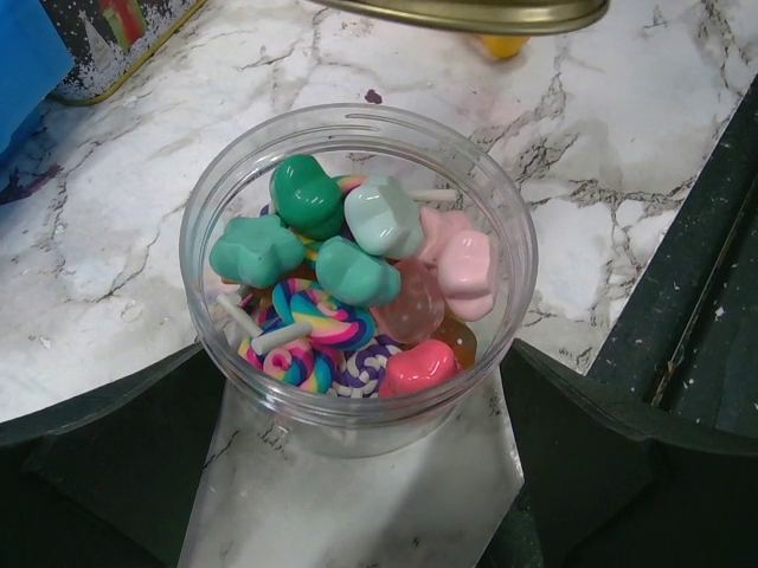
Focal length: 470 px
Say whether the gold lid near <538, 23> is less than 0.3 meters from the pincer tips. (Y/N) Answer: Y.
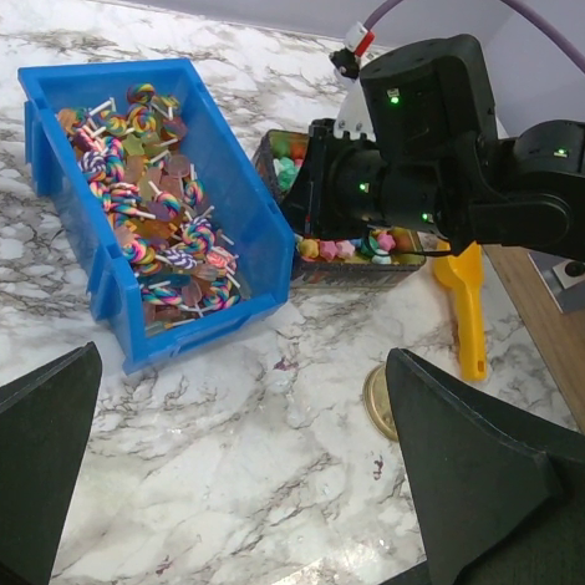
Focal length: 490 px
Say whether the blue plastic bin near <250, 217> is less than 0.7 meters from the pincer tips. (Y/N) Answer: Y.
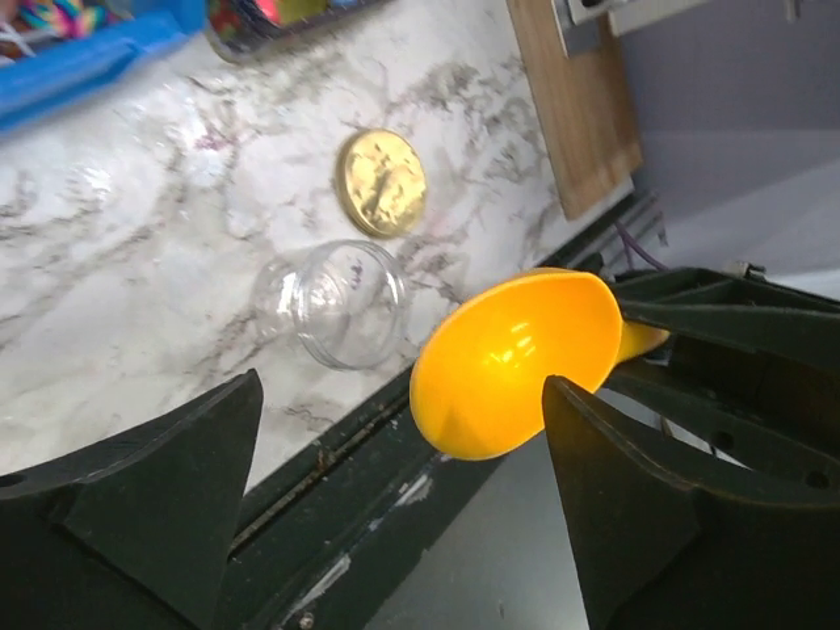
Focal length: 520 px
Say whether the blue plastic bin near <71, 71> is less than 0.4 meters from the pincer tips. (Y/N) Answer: Y.
